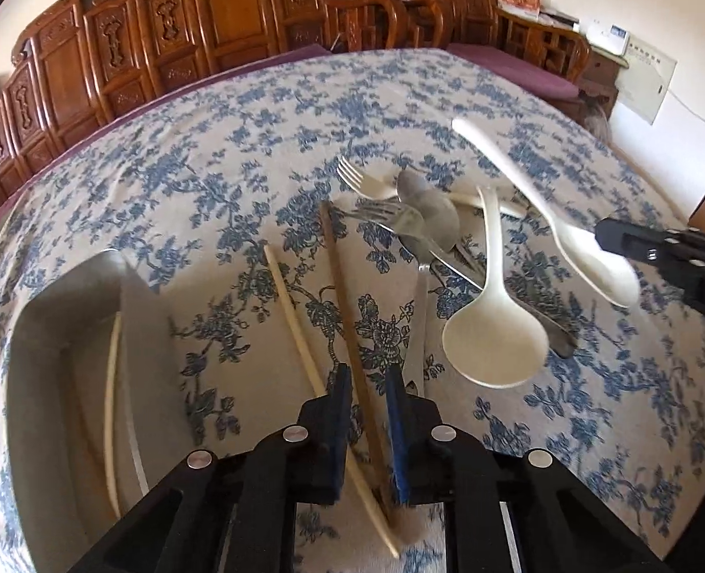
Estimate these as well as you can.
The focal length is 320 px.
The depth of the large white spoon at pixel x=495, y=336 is 0.148 meters.
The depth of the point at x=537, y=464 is 0.057 meters.
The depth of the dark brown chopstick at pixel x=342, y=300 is 0.181 meters.
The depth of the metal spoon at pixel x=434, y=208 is 0.198 meters.
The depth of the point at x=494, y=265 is 0.173 meters.
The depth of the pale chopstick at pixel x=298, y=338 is 0.168 meters.
